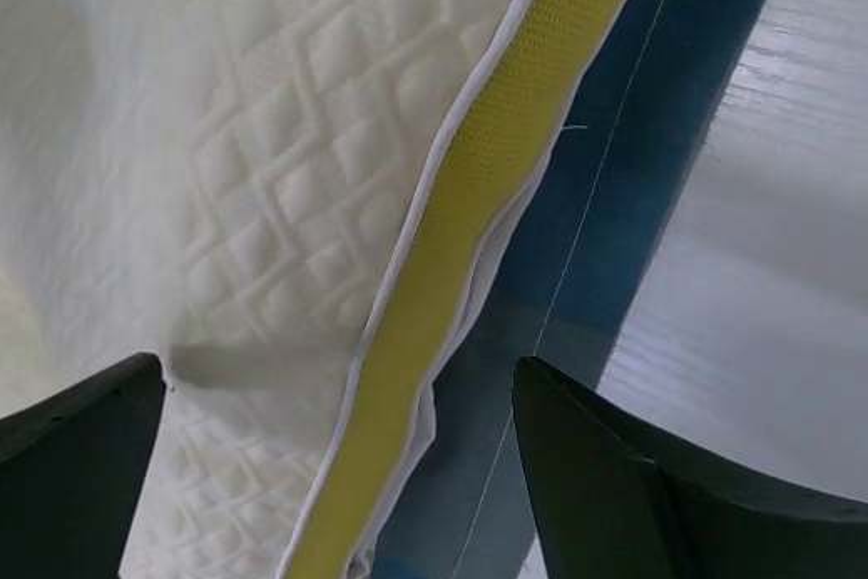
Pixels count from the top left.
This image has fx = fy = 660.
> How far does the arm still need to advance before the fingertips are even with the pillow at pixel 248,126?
2.3 centimetres.
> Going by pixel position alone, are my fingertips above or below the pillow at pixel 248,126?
Below.
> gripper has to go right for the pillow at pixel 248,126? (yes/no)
no
